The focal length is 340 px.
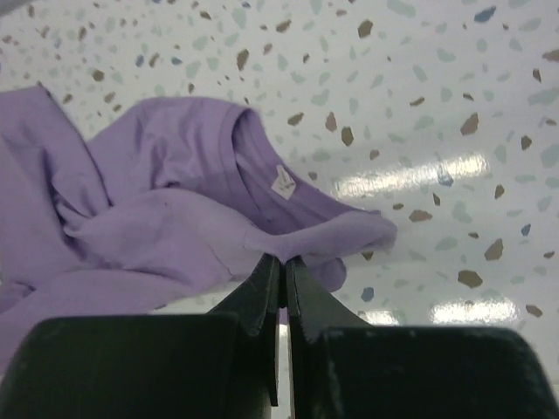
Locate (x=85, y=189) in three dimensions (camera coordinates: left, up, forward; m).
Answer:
(0.269, 0.033, 0.456)

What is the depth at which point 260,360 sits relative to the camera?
0.049m

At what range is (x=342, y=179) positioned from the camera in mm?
359

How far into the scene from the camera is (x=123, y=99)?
451 millimetres

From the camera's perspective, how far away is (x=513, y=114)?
1.018ft

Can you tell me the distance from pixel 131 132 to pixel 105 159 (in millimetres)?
56

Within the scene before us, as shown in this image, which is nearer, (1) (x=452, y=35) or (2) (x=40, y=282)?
(1) (x=452, y=35)

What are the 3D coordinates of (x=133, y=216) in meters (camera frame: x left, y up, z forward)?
(0.180, -0.002, 0.402)

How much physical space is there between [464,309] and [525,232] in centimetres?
8.9

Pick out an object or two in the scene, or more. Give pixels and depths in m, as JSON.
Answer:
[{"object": "collar", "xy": [245, 148], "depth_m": 0.394}, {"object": "lavender t-shirt", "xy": [158, 201], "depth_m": 0.390}]

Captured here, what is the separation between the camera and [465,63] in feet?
1.060

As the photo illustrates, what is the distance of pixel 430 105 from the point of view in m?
0.333

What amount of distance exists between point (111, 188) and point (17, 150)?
0.530 feet

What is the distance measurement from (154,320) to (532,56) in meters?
0.391

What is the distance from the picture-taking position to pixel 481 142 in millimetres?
318

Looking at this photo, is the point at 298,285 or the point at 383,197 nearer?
the point at 298,285

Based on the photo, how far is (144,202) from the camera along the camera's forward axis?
0.399 meters
